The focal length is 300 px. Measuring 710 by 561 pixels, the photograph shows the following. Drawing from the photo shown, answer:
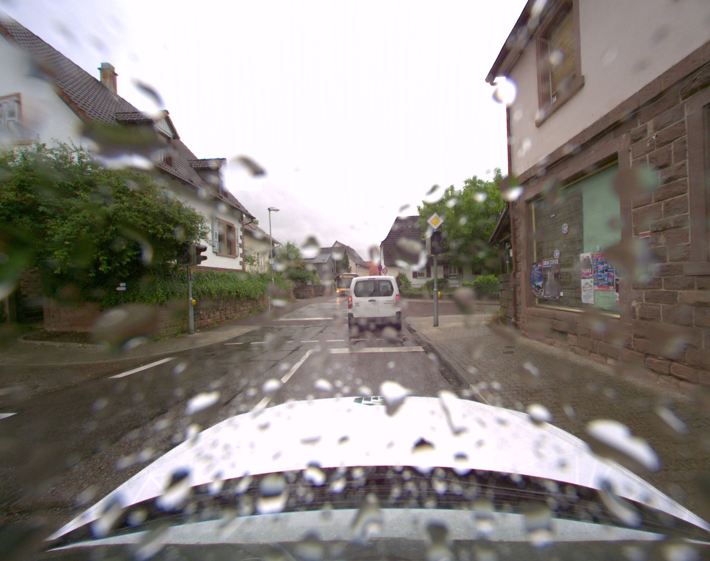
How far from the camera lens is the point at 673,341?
3.35 metres

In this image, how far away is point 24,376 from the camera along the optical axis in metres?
9.68

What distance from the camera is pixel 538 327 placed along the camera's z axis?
625 cm

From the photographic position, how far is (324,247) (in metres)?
68.1

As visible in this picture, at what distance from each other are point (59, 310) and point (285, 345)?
704 centimetres

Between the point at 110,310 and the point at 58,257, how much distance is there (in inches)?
75.0

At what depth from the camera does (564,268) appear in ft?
18.6

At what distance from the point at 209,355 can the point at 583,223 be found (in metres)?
12.4

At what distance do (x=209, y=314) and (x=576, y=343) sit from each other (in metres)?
12.0

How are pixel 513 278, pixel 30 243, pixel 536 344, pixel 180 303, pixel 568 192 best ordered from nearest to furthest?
1. pixel 568 192
2. pixel 536 344
3. pixel 513 278
4. pixel 30 243
5. pixel 180 303

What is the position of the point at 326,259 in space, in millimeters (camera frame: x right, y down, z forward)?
(-4678, -3474, 52371)

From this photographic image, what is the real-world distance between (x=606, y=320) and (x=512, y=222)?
348 cm

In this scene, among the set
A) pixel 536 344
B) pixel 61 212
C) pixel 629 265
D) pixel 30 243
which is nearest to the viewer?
pixel 629 265

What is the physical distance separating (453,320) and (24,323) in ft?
44.6

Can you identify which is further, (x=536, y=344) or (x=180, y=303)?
(x=180, y=303)

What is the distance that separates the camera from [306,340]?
8535 millimetres

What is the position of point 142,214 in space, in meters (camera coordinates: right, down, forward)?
(-5.65, -1.73, 8.52)

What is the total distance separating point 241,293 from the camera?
15146 millimetres

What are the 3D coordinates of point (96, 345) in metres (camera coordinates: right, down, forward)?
(-6.70, 1.68, 8.39)

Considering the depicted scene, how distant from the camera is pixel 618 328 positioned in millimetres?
4142

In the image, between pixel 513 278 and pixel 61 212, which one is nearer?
pixel 513 278

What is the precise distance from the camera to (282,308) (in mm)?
18649

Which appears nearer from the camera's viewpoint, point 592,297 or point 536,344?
point 592,297
